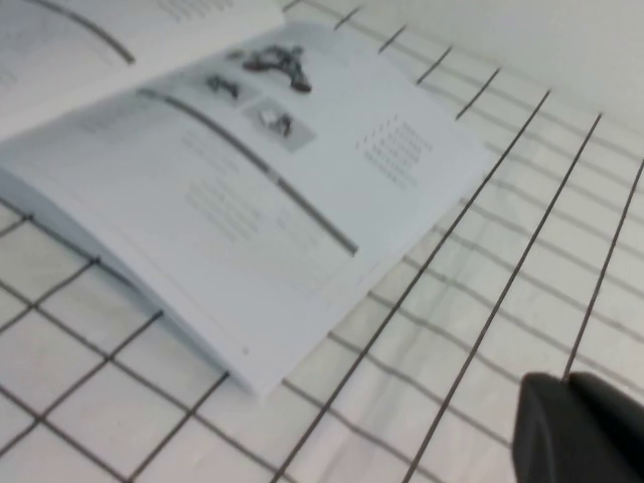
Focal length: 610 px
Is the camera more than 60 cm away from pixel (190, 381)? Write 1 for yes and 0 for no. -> 0
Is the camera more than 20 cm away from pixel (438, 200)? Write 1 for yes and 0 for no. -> 1
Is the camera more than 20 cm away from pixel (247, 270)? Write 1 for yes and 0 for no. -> 1
